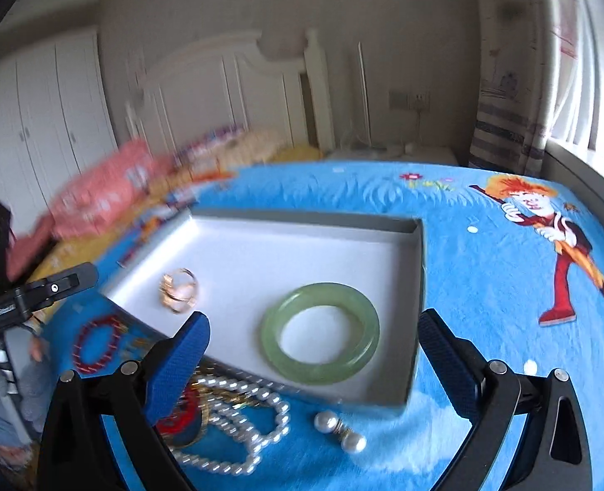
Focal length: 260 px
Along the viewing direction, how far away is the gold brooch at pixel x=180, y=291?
22.8 centimeters
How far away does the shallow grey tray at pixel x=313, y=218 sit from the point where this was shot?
26.4 centimeters
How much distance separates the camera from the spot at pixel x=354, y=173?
40.5 centimeters
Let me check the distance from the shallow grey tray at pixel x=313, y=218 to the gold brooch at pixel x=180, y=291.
15.4 centimeters
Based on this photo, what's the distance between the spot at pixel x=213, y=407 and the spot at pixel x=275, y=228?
19.7 centimeters
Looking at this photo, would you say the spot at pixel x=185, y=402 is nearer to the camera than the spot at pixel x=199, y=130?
yes
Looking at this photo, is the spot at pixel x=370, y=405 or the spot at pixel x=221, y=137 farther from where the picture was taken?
the spot at pixel x=221, y=137
